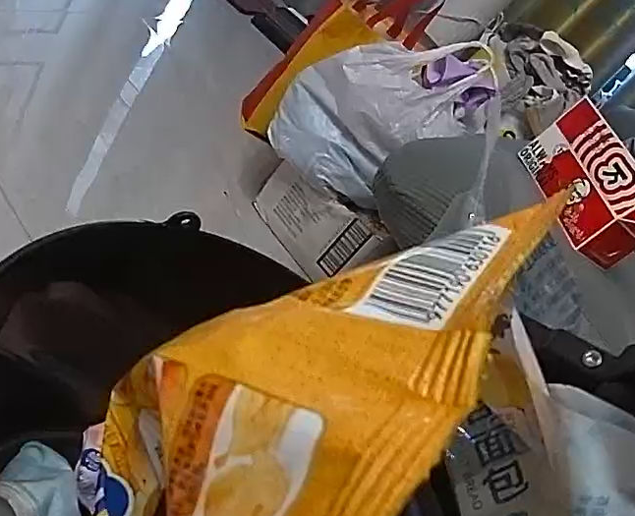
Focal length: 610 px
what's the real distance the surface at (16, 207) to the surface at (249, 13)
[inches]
50.6 in
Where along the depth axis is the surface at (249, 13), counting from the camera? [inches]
71.8 in
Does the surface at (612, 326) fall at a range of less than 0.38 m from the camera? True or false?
false
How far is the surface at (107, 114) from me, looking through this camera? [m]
1.046 m
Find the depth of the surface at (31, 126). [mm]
900 mm
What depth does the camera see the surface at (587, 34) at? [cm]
161.0 cm
